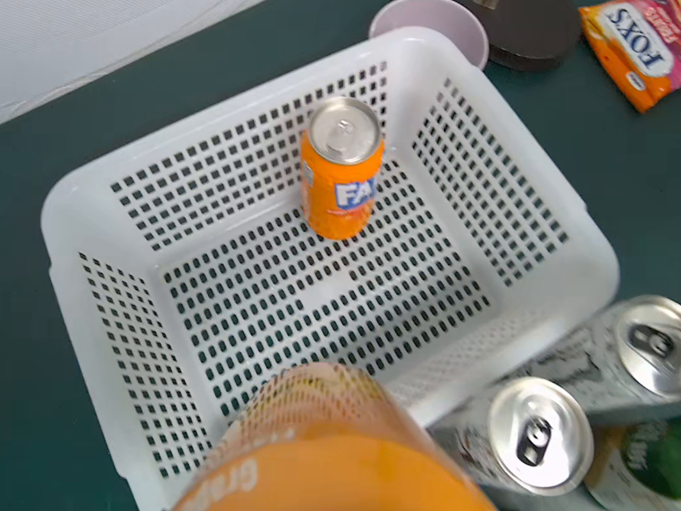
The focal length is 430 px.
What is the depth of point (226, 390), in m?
0.368
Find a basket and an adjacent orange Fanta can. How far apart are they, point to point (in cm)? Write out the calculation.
Basket: pixel (205, 292), depth ≈ 38.7 cm
Adjacent orange Fanta can: pixel (341, 143), depth ≈ 30.1 cm
Difference across the image ≈ 15.4 cm
Depth difference = 38.7 − 30.1 = 8.6 cm
Distance = √(difference across the image² + depth difference²) = √(15.4² + 8.6²) = 17.6 cm
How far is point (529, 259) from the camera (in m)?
0.342
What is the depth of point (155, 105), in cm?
44.9
